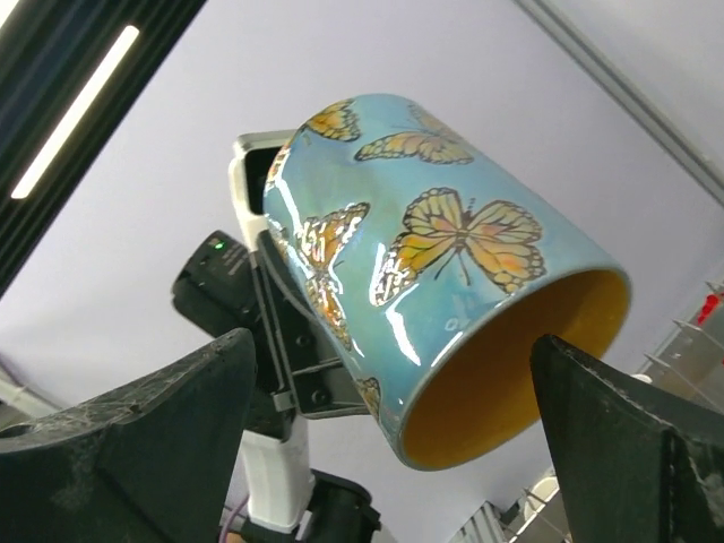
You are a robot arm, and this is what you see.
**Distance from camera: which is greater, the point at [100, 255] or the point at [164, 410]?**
The point at [100, 255]

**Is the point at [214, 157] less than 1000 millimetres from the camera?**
Yes

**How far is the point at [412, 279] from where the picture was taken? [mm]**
122 millimetres

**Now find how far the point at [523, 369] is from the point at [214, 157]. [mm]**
742 millimetres

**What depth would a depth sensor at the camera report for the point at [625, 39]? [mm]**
689 millimetres

